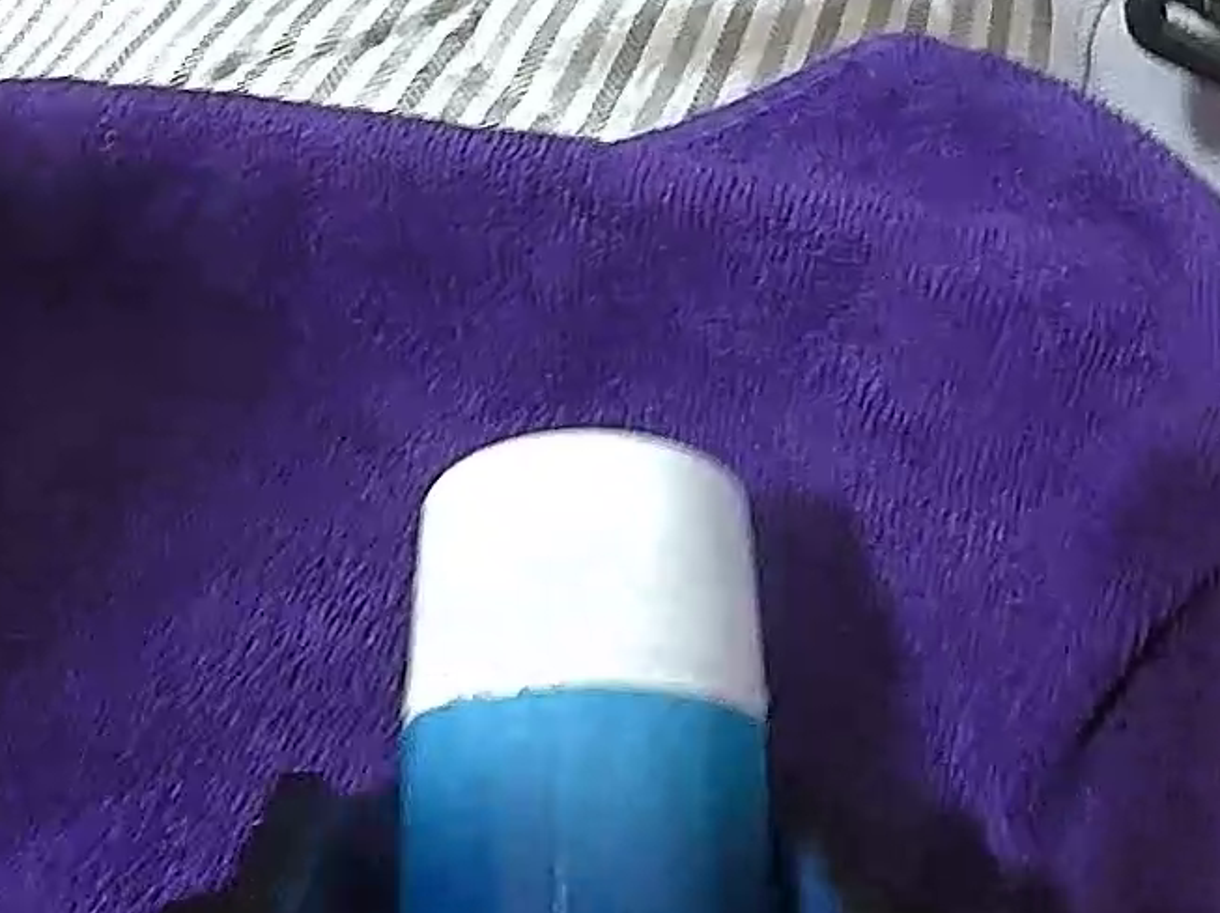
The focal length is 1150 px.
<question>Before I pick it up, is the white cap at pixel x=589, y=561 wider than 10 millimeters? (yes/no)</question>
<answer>yes</answer>
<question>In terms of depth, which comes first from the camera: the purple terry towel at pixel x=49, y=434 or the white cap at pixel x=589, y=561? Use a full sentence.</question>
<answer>Of the white cap at pixel x=589, y=561 and the purple terry towel at pixel x=49, y=434, the one nearer the lens is the white cap.</answer>
